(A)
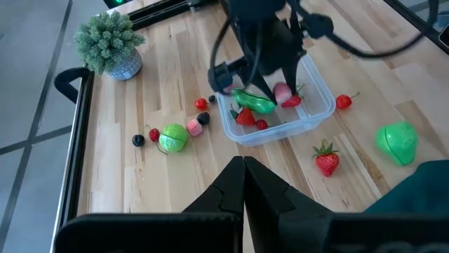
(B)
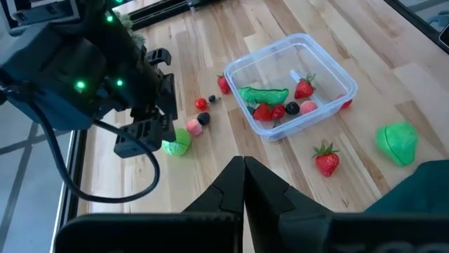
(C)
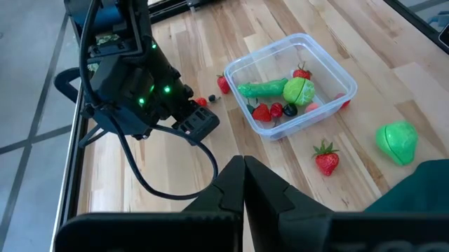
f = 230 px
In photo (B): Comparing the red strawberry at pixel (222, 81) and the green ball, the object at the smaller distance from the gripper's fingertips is the green ball.
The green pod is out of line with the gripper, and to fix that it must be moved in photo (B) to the left.
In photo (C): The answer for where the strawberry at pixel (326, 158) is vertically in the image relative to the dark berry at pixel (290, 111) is down.
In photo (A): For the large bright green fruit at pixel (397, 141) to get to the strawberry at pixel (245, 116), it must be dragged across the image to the left.
